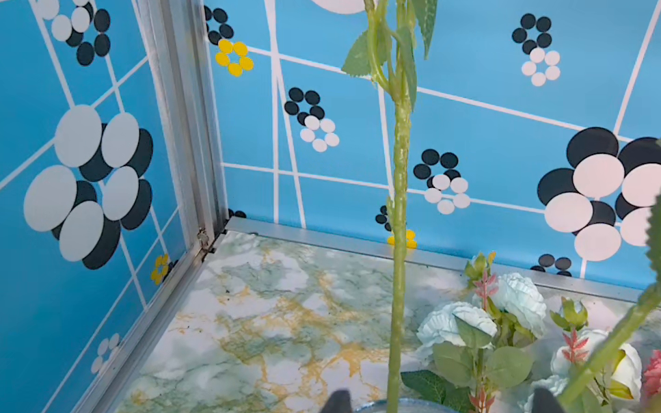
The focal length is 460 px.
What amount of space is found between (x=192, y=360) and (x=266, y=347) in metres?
0.064

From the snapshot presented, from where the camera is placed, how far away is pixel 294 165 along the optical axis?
0.560 metres

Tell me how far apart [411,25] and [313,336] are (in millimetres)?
362

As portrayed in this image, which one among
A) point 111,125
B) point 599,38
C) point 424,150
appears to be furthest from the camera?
point 424,150

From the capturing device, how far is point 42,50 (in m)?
0.361

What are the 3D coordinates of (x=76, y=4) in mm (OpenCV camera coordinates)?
(-183, -143, 377)

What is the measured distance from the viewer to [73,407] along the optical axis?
0.487m

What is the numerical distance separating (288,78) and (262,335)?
9.61 inches

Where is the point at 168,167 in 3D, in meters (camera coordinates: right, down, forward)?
(-0.165, -0.044, 0.540)

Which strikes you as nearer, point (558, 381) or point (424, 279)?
point (558, 381)

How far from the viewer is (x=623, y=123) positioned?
1.387 ft

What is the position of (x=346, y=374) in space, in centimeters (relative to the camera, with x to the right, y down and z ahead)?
(2.1, 14.5, 45.6)

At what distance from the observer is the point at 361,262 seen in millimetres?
553

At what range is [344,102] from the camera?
0.494 meters

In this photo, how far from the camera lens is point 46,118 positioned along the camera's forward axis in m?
0.380

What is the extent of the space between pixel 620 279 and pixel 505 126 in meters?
0.267

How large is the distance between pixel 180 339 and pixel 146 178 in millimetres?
152

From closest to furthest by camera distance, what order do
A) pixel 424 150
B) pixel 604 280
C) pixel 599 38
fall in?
1. pixel 599 38
2. pixel 424 150
3. pixel 604 280

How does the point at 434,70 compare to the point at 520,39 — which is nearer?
the point at 520,39

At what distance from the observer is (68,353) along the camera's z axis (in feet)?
1.521

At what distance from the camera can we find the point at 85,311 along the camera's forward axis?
473mm

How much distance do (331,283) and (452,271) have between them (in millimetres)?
143
